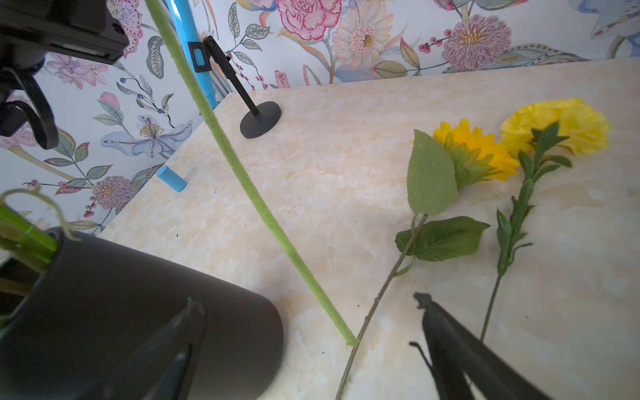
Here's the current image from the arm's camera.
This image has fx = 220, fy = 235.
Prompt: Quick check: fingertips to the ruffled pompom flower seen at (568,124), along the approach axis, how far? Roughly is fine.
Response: 16 centimeters

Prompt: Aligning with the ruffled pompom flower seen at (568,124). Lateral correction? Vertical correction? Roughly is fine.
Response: Right 25 centimeters and up 5 centimeters

